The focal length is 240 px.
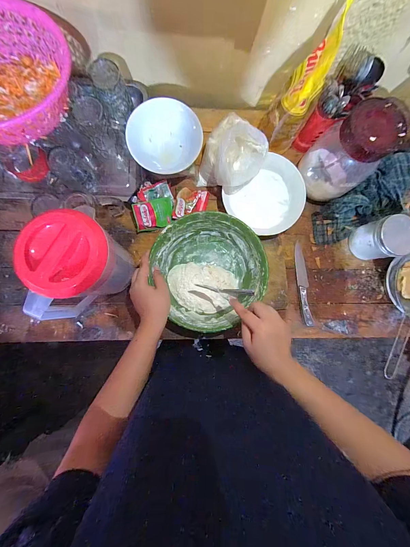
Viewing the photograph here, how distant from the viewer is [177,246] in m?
0.543

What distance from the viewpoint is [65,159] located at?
50.9cm

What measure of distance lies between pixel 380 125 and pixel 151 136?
442 millimetres

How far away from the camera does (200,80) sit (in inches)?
22.50

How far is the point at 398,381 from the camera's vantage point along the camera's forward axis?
1.472 metres

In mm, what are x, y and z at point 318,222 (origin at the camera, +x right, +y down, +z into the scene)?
(285, -129, 594)

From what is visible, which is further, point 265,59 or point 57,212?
point 265,59

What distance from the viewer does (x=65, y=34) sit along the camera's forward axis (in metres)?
0.476

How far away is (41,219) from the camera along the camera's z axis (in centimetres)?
33.7

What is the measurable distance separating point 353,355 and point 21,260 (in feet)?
5.252

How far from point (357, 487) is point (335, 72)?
89.45 inches

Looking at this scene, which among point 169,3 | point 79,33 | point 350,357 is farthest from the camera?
point 350,357

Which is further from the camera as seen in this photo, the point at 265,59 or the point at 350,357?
the point at 350,357

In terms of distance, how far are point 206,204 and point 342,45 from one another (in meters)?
0.407

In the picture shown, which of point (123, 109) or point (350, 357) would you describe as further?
point (350, 357)

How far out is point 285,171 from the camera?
1.794ft

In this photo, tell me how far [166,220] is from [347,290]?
0.483 metres

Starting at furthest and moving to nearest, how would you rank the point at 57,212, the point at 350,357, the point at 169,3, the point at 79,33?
1. the point at 350,357
2. the point at 79,33
3. the point at 169,3
4. the point at 57,212

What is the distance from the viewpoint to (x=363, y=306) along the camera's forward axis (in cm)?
59.5

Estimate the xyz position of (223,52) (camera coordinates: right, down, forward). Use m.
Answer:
(0.040, -0.469, 0.501)

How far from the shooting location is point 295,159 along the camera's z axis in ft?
2.070

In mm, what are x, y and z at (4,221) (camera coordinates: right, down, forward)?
(-476, -123, 561)

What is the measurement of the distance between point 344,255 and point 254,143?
1.158 ft
